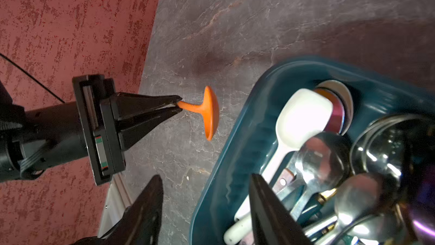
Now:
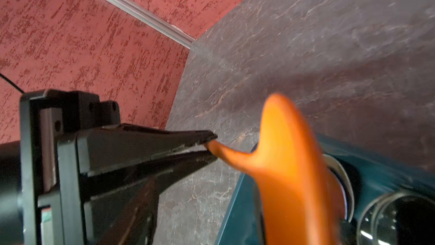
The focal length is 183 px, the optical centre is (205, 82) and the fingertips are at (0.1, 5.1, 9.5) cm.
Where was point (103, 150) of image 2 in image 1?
[124, 107]
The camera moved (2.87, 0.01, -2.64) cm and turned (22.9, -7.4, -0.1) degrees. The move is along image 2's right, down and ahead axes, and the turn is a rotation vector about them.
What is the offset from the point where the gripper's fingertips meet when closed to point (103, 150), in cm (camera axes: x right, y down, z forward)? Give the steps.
Match in image 1: (124, 107)
Lens distortion: small
Without the rotation = (124, 107) rotated by (-22.9, 7.4, 0.1) degrees = (142, 187)
Disparity in x = 142 - 103 = 39 px
Pixels from centre = 142 - 205 = -63 px
Depth = (focal length * move right - pixels from centre * move ahead) / disparity = (183 * 2.87 - (-63) * (-2.64)) / 39 = (525.21 - 166.32) / 39 = 358.89 / 39 = 9.2 cm
Right of the camera ≈ -5.1 cm
Down from the camera ≈ 3.2 cm
Offset = (right, down, depth) - fingertips = (-5.1, 3.2, 9.2) - (0.1, 5.1, 9.5) = (-5.2, -1.9, -0.3) cm
Between the fingers? no
